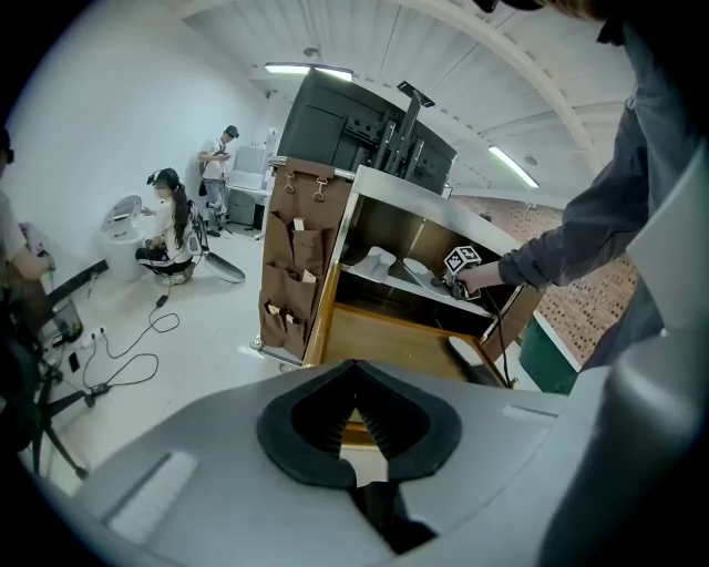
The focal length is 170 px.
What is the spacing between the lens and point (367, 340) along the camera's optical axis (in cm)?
45.8

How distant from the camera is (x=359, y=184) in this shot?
0.417m

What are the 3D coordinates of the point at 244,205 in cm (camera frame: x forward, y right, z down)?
(268.2, -211.3, -146.0)

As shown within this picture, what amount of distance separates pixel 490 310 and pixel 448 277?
34.8 centimetres

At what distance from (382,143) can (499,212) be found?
158.41 inches

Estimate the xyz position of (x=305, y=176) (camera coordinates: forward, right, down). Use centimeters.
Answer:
(42.5, -14.4, -30.4)

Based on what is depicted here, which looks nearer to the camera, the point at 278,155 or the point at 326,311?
the point at 326,311

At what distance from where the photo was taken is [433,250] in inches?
36.04

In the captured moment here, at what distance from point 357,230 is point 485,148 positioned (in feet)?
11.440

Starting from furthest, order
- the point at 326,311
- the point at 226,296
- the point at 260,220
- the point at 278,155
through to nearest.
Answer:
the point at 260,220, the point at 226,296, the point at 278,155, the point at 326,311

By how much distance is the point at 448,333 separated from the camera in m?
0.581

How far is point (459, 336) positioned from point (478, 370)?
206 mm

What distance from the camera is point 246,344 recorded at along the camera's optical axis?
103.7 cm

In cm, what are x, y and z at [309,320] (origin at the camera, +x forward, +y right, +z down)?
(64.2, -18.2, 15.4)

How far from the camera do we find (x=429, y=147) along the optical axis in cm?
89.9

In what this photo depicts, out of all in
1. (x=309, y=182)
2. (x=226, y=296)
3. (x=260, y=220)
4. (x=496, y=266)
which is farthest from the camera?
(x=260, y=220)

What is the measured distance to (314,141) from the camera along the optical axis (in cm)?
71.2

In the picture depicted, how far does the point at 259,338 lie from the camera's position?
0.815 meters

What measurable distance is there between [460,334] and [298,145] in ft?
3.868

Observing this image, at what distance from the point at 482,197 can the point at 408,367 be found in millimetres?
5109

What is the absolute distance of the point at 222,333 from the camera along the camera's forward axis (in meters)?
1.027

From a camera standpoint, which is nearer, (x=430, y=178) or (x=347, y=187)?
(x=347, y=187)
